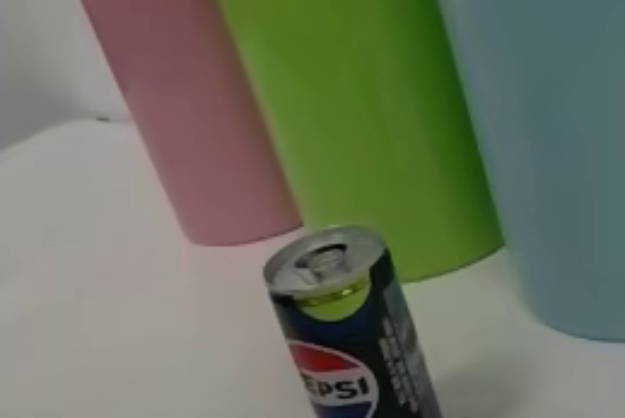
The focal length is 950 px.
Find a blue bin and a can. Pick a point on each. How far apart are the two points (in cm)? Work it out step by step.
Blue bin: pixel (618, 76), depth: about 40.3 cm
Can: pixel (355, 353), depth: about 38.1 cm
Difference in the image plane: about 15.9 cm
Depth difference = 40.3 - 38.1 = 2.2 cm
Distance = sqrt(difference in the image plane^2 + depth difference^2) = sqrt(15.9^2 + 2.2^2) = 16.1 cm
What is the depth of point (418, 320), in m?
0.537
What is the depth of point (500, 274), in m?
0.560
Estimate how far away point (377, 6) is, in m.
0.500
